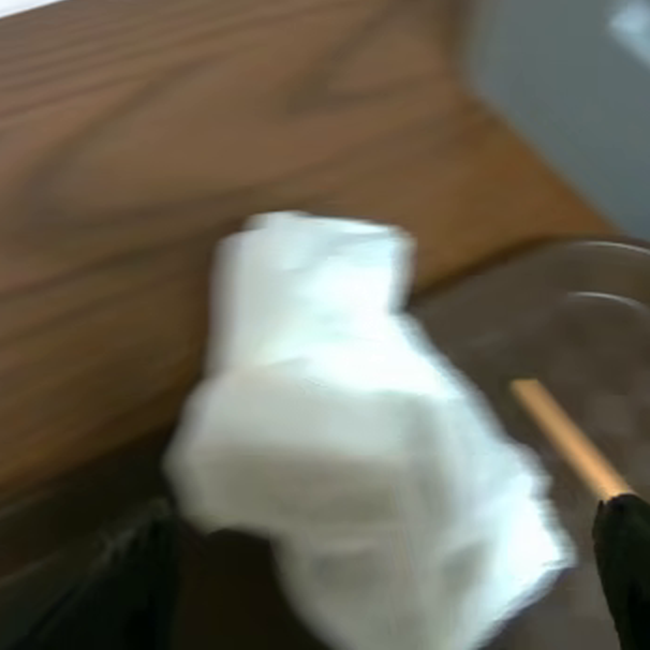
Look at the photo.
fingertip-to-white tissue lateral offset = left 0.5 inches
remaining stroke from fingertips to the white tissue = 1.9 inches
